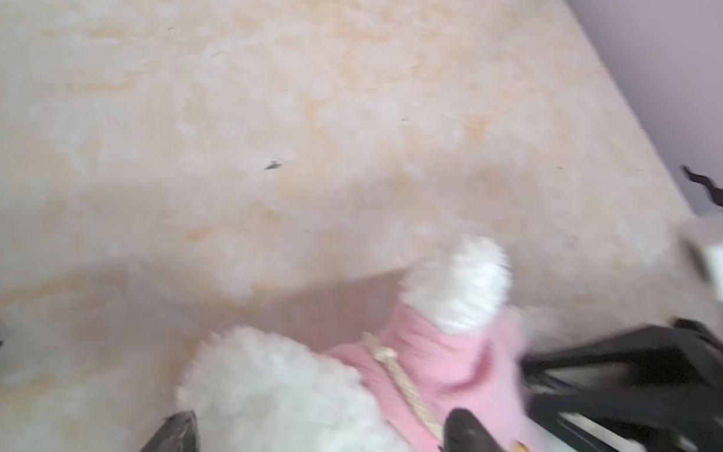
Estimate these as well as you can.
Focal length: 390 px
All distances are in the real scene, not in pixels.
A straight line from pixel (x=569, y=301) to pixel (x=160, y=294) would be 373 mm long.
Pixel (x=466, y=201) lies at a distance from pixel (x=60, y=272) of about 342 mm.
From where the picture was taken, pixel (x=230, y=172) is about 301 mm away.
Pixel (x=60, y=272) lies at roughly 226 mm from the camera.
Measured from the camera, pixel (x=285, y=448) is 155 mm away.
